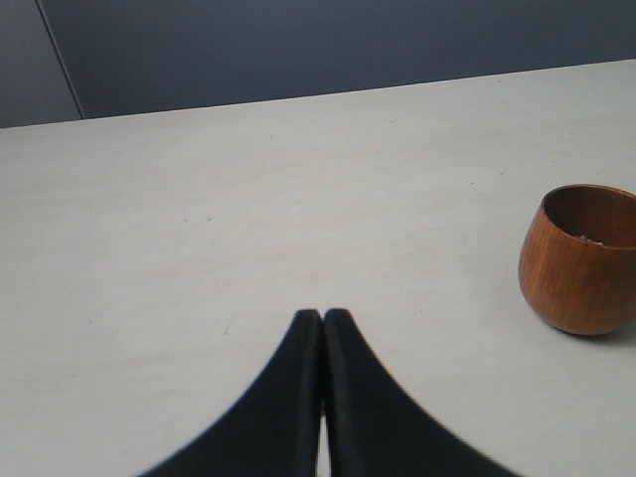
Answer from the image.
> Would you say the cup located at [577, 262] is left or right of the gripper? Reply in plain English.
Right.
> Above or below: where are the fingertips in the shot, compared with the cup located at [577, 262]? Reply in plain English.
In the shot, the fingertips are below the cup located at [577, 262].
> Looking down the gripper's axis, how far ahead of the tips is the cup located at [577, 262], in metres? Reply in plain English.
0.147 meters from the fingertips.
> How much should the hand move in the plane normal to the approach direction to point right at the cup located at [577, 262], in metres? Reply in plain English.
The gripper should go 0.144 meters right and 0.049 meters down.
